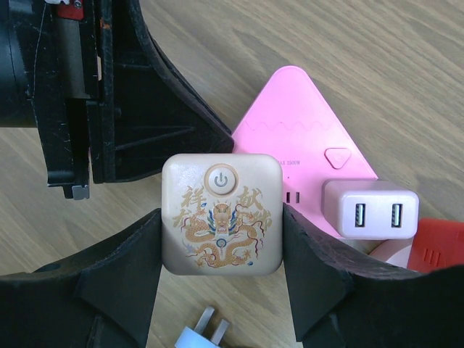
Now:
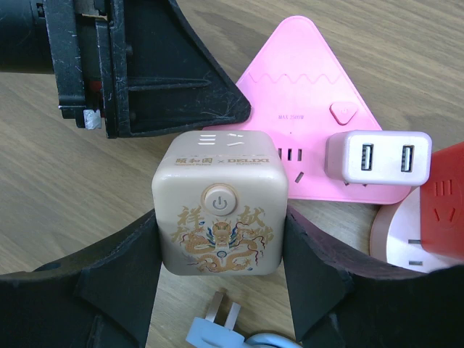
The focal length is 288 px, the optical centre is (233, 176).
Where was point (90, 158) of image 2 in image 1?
hidden
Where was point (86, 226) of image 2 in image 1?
[98, 221]
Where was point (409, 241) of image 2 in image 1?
hidden
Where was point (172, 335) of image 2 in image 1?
[162, 335]
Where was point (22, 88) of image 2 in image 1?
hidden
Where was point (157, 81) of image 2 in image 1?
moved
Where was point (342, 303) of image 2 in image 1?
on the gripper
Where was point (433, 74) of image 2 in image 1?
[452, 139]
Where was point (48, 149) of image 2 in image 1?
hidden
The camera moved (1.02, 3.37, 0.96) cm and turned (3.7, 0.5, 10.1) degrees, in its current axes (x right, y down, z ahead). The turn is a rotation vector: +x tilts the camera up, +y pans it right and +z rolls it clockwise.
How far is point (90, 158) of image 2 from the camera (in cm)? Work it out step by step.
Match in image 1: hidden, so can't triangulate
Estimated depth ≈ 23.6 cm
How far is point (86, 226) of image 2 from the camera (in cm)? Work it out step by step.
Match in image 1: (98, 221)
Lens distortion: small
Corrected for the turn = (98, 221) rotated by (-3.7, -0.5, -10.1) degrees = (105, 264)
Parallax in y = 264 − 226 = 38 px
Pixels from centre = 264 − 176 = 88 px
Depth = (focal length × move down − pixels from centre × move ahead) / parallax = (288 × 3.37 − 88 × 0.96) / 38 = (970.56 − 84.48) / 38 = 886.08 / 38 = 23.3 cm
